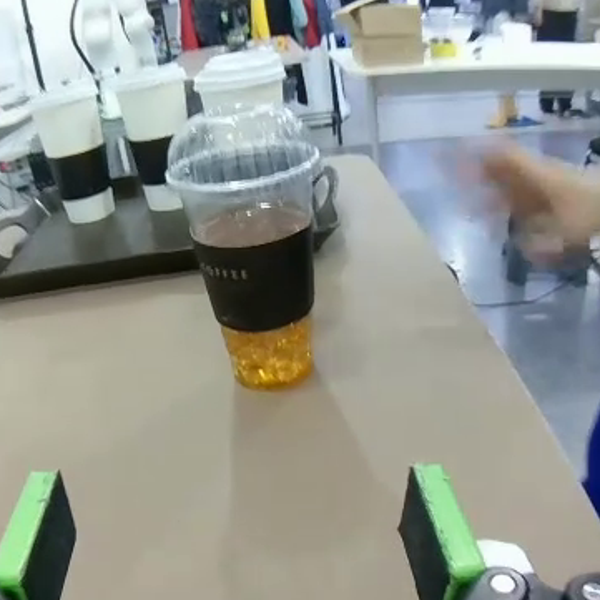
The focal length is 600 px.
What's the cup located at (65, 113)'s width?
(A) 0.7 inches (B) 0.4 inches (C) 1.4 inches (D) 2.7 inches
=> (D) 2.7 inches
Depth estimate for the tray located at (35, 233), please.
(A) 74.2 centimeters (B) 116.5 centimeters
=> (A) 74.2 centimeters
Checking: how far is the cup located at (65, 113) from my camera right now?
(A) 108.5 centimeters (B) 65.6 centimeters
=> (B) 65.6 centimeters
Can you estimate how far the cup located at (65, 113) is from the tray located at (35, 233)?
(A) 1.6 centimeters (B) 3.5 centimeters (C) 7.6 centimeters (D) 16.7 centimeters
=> (D) 16.7 centimeters
